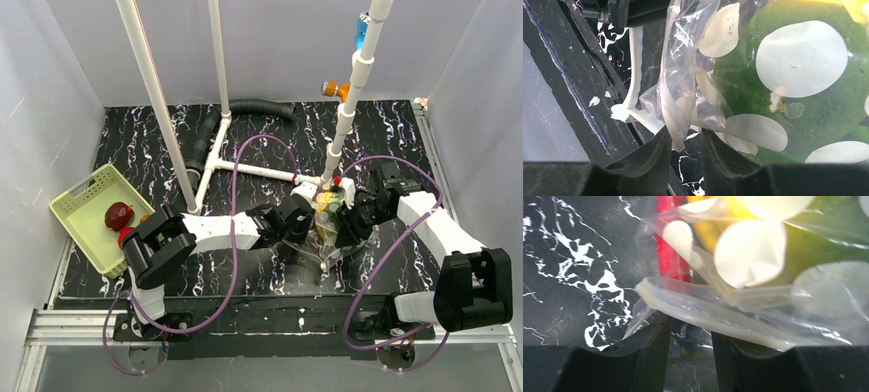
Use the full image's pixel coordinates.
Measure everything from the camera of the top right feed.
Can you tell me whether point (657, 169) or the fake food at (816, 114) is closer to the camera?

point (657, 169)

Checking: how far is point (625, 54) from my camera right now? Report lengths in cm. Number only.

26.1

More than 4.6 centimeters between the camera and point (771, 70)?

Yes.

